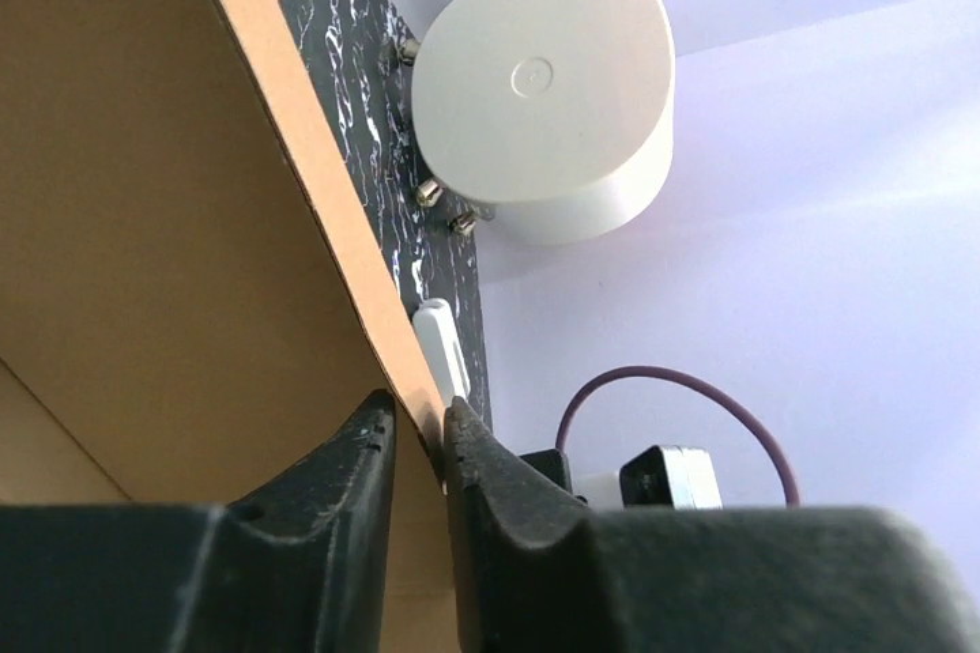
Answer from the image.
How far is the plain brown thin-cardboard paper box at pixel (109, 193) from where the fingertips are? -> 8.6 centimetres
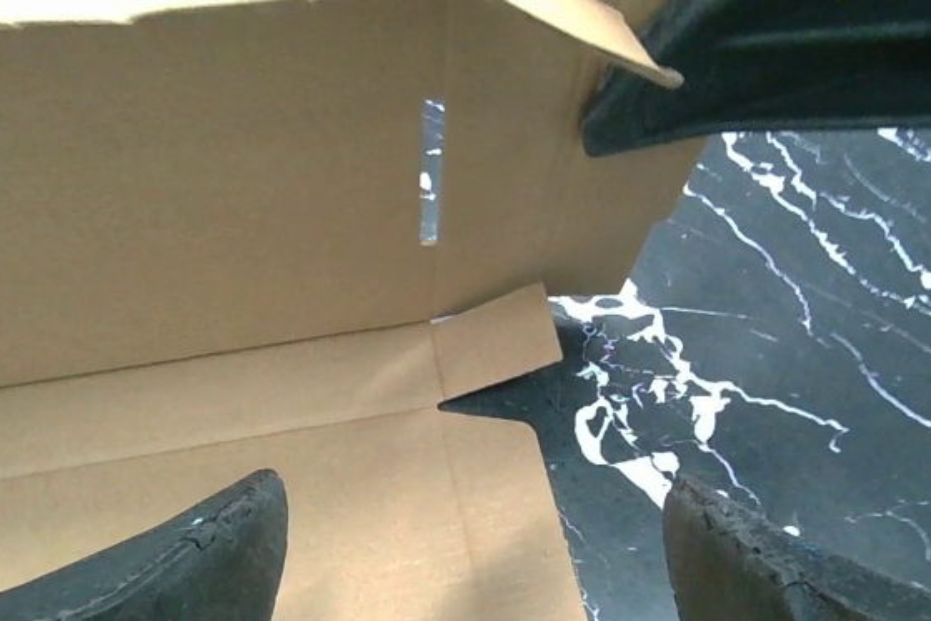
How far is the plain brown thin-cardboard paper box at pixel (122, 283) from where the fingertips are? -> 10.4 centimetres
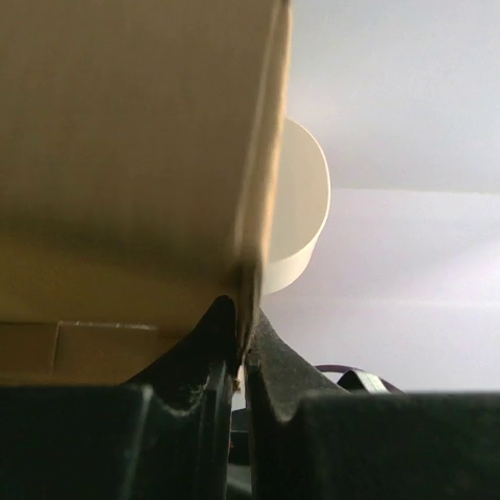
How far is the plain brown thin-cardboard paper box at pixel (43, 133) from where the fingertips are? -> 7.7 centimetres
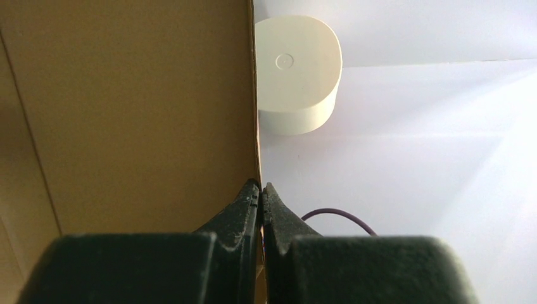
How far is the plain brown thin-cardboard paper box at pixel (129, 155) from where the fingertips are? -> 9.2 centimetres
